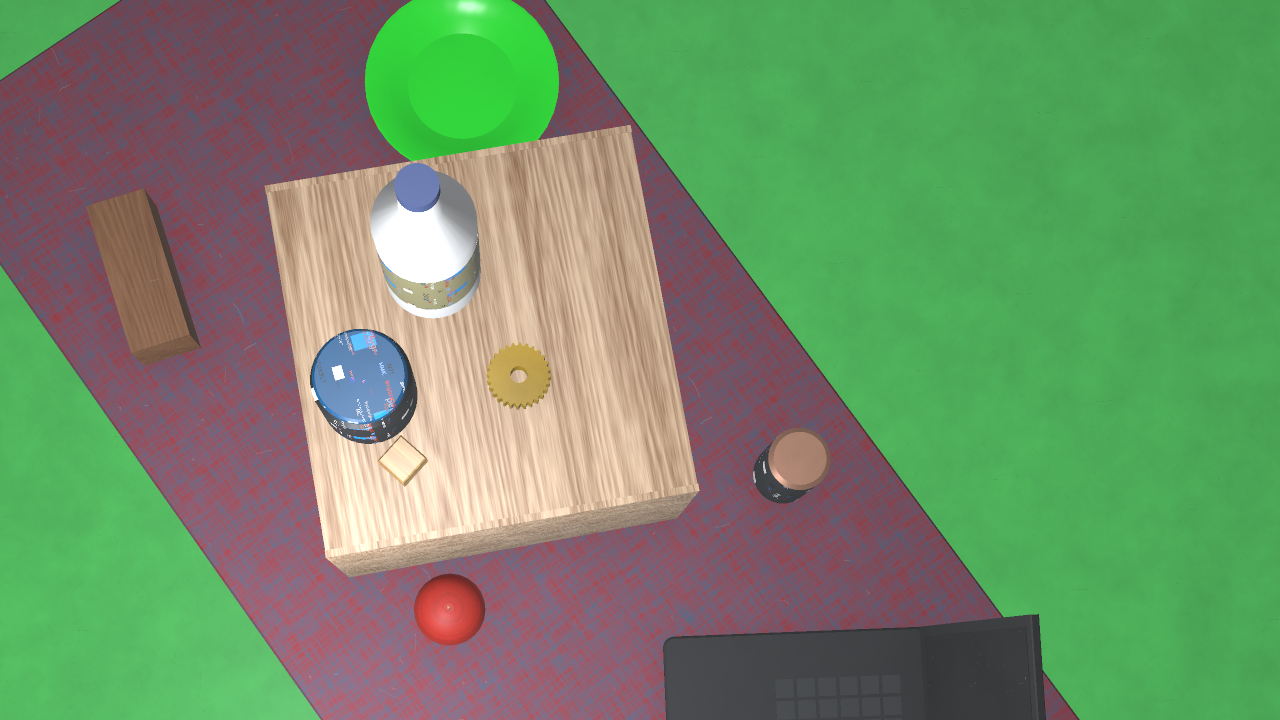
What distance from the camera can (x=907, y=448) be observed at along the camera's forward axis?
2813mm

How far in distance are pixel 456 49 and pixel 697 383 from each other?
1.242 feet

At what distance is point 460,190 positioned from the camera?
5.370 ft

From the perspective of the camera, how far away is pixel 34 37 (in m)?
2.833

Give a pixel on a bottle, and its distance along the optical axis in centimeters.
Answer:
(427, 241), 160.4 centimeters

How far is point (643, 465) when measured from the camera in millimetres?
1812

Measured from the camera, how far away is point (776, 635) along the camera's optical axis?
2.042m

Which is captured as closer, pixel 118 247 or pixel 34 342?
pixel 118 247

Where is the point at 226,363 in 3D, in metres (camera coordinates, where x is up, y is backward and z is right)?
(-0.003, -2.065, -0.370)

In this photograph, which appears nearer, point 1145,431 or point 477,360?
point 477,360

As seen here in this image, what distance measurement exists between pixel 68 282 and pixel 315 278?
0.356m

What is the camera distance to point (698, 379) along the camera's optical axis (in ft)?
6.841

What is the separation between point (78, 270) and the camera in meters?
2.070

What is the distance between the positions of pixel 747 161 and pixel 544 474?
3.682 feet

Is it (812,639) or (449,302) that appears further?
(812,639)

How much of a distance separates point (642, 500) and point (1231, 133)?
137.5 cm

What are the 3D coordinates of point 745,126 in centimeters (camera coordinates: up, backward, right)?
(29.0, -286.4, 13.1)

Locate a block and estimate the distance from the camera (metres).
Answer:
(402,460), 1.776 metres

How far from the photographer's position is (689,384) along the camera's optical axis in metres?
2.084
